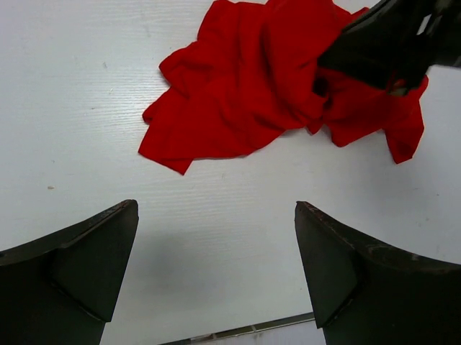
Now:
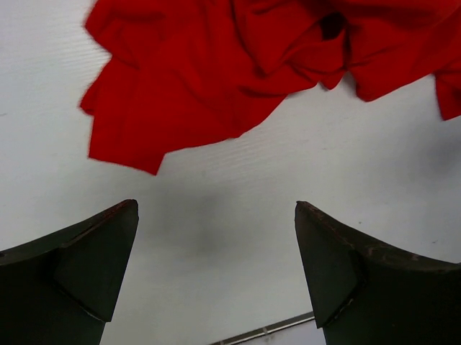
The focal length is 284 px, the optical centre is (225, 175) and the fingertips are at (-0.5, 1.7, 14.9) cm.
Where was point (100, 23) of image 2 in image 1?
[170, 66]
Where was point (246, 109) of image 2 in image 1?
[257, 134]
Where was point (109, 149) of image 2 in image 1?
[154, 149]
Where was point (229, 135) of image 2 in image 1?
[242, 152]
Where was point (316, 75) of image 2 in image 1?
[305, 119]
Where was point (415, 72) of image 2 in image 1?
[371, 126]
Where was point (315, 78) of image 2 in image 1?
[304, 122]
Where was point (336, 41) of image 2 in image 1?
[323, 97]
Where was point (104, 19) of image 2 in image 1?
[174, 64]
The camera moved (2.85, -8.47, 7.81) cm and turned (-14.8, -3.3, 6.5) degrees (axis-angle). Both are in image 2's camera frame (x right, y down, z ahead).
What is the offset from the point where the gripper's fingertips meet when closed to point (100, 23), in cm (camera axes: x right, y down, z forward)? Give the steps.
In image 1: (170, 66)
Lens distortion: small
With the camera's turn undone = (170, 66) rotated by (14.8, 3.3, -6.5) degrees = (162, -20)
Shift in x = 162 - 100 = 62 px
Pixels from centre = 162 - 225 = -63 px
Depth = (focal length * move right - pixels from centre * move ahead) / shift = (284 * 2.85 - (-63) * 7.81) / 62 = (809.4 - (-492.03)) / 62 = 1301.43 / 62 = 21.0 cm
Right of the camera ≈ -9.3 cm
Down from the camera ≈ -11.4 cm
From the fingertips = (right, down, depth) - fingertips = (-9.3, -11.4, 21.0) - (-0.5, 1.7, 14.9) = (-8.8, -13.1, 6.1) cm
Between the fingers? no
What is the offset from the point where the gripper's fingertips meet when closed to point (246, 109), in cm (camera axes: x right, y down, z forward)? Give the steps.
In image 1: (257, 134)
Lens distortion: small
With the camera's turn undone = (257, 134) rotated by (14.8, 3.3, -6.5) degrees = (267, 49)
Shift in y = 49 - 109 = -60 px
Pixels from centre = 49 - 175 = -126 px
Depth = (focal length * move down - pixels from centre * move ahead) / shift = (284 * (-8.47) - (-126) * 7.81) / (-60) = (-2405.48 - (-984.06)) / (-60) = -1421.42 / (-60) = 23.7 cm
Right of the camera = (x - centre x) * depth / focal length = (246 - 225) * 23.7 / 284 = 1.8 cm
Down from the camera = (y - centre y) * depth / focal length = (109 - 175) * 23.7 / 284 = -5.5 cm
From the fingertips = (right, down, depth) - fingertips = (1.8, -5.5, 23.7) - (-0.5, 1.7, 14.9) = (2.3, -7.2, 8.8) cm
Between the fingers? no
